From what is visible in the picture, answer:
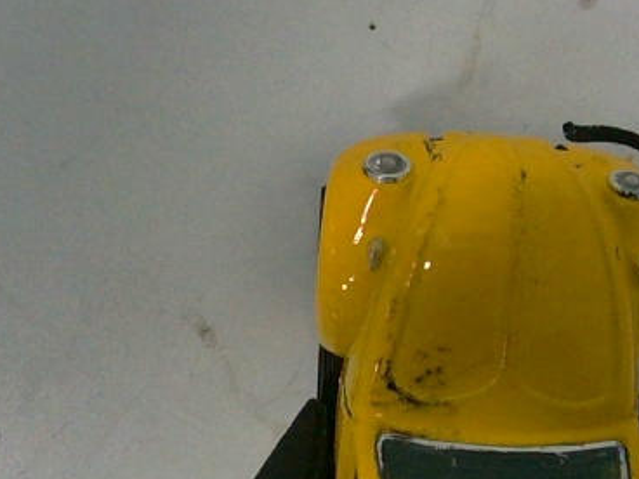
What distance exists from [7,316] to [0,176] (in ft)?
0.068

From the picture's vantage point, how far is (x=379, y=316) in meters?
0.078

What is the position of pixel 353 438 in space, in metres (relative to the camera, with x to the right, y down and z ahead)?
(0.004, 0.022, 0.076)

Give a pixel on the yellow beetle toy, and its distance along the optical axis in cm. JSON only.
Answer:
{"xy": [495, 353], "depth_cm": 7.5}

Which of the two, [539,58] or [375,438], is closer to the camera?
[375,438]

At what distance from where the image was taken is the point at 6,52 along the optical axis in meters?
0.101

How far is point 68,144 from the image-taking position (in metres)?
0.103

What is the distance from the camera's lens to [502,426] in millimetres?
75

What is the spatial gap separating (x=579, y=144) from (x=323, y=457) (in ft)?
0.212

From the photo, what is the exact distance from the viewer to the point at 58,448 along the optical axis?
11.0cm

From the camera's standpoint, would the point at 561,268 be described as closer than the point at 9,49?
Yes

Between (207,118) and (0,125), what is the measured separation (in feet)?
0.095

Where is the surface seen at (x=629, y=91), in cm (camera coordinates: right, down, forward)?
(5.0, -2.4, 10.8)

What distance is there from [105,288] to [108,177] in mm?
17

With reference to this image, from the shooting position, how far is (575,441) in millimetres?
75

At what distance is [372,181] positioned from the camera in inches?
3.18

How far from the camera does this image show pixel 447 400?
0.248 ft
